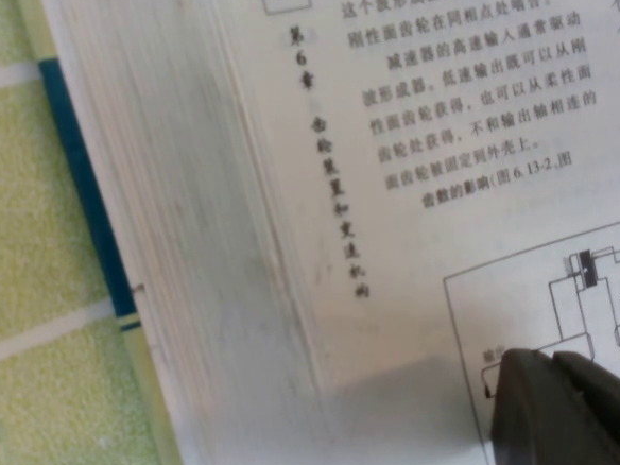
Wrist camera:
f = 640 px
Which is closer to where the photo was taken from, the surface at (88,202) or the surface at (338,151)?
surface at (88,202)
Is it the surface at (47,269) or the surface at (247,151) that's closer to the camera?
surface at (47,269)
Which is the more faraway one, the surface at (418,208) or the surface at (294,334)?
surface at (418,208)
